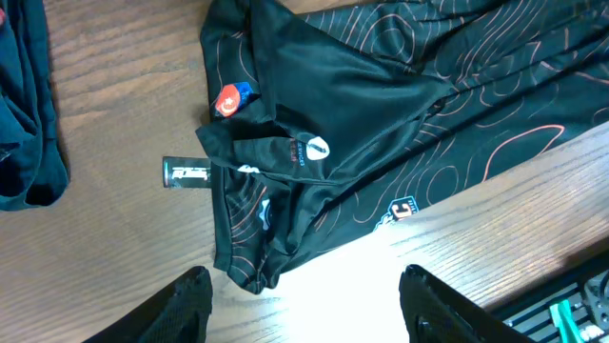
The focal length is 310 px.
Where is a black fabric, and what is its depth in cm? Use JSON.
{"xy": [441, 87], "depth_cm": 29.7}
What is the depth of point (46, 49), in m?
0.27
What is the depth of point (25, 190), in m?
0.26
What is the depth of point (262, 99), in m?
0.28
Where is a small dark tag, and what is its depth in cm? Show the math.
Position in the image: (186, 174)
Endpoints: (162, 171), (209, 173)
Span in pixels = sqrt((209 - 162)^2 + (173 - 171)^2) = 47 px
Actual span ≈ 4.5 cm
Distance = focal length * actual span / span in pixels = 310 * 4.5 / 47 = 29.7 cm
